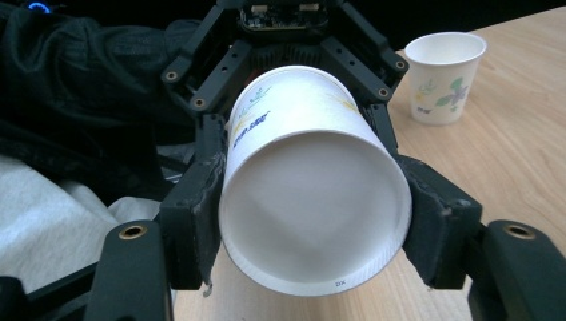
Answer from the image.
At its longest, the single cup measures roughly 9.8 centimeters.
